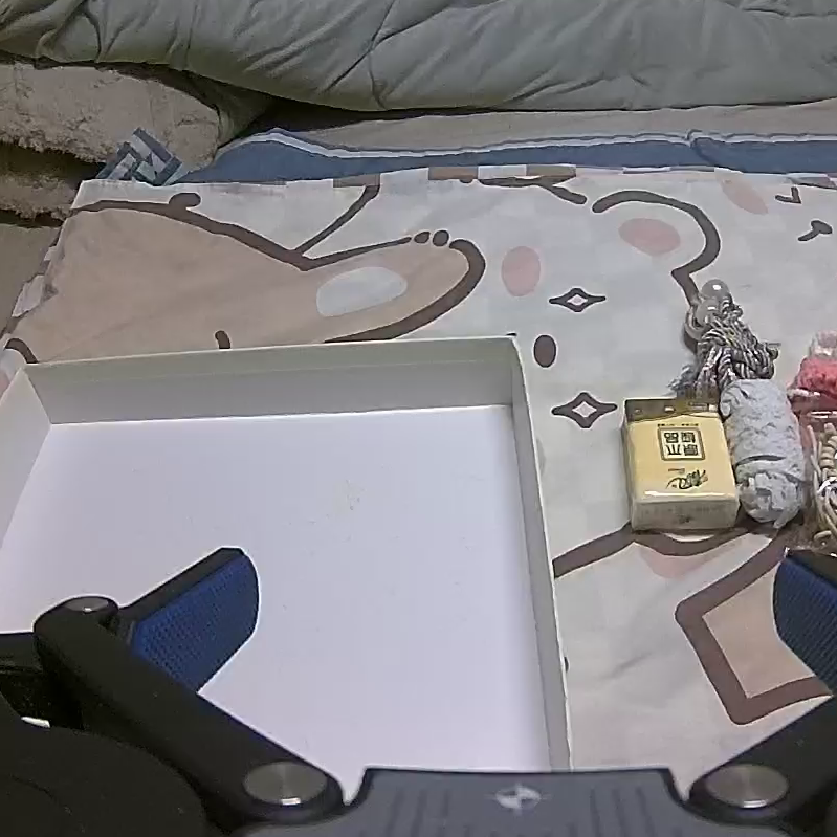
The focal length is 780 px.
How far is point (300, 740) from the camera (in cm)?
31.2
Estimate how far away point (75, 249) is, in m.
0.545
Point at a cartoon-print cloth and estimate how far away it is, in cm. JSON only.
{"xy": [414, 259], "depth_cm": 56.6}
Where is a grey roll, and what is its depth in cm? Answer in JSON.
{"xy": [767, 456], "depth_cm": 38.5}
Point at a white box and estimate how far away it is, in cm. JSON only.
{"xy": [278, 510], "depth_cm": 40.7}
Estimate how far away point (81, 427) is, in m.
0.449
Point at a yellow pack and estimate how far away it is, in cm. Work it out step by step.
Position in the image: (678, 466)
Opposite edges: (624, 469), (730, 461)
Size in the image = sqrt((730 - 624)**2 + (469 - 461)**2) = 106 px
Actual size ~ 5.6 cm
Depth = focal length * actual size / size in the image = 780 * 5.6 / 106 = 41.2 cm
